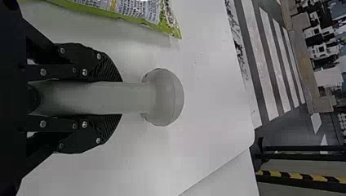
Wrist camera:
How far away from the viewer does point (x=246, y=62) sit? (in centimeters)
Roughly 255.2cm.
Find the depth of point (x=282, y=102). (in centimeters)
Roughly 348.5cm.
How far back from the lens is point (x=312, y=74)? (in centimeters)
Roughly 629.0cm.
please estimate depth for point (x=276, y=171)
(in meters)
Roughly 1.963m.
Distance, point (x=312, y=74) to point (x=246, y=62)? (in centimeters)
Roughly 540.8cm.
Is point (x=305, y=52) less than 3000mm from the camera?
No.
